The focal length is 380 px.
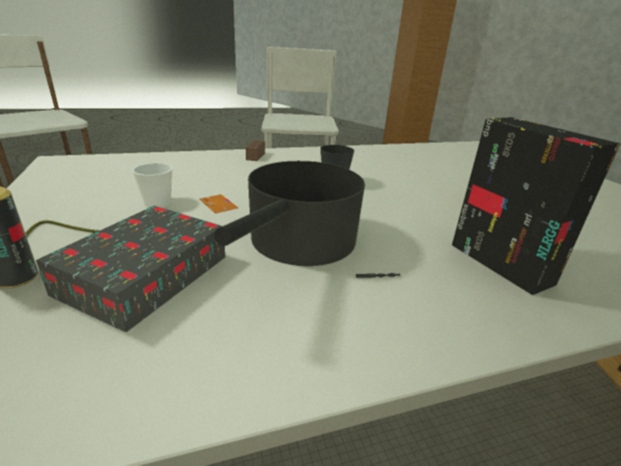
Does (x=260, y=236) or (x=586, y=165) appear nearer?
(x=586, y=165)

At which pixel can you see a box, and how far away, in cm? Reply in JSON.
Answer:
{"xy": [530, 199], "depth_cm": 55.4}

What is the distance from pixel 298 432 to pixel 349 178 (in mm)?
450

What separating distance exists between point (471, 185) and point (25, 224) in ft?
2.607

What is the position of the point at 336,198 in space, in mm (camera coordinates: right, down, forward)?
(51, -68, 744)

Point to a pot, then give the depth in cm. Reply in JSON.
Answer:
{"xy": [300, 221], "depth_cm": 57.6}

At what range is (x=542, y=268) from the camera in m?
0.557

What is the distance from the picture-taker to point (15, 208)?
503mm

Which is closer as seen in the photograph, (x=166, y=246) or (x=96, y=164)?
(x=166, y=246)

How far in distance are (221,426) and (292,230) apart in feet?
0.975

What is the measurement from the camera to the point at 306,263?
615 millimetres

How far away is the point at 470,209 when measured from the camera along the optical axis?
0.652 meters

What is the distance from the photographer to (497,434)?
105.4 centimetres

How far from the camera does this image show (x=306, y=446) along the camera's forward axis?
39.16 inches

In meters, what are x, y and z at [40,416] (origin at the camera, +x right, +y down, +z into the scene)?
(-0.260, 0.177, 0.364)

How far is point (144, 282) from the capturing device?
471mm

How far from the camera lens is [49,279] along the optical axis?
1.625ft

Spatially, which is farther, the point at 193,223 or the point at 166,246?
the point at 193,223

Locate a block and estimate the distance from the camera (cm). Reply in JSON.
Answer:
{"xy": [255, 150], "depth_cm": 105.7}

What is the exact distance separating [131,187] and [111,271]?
1.450 feet

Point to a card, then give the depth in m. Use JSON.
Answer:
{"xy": [218, 203], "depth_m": 0.810}
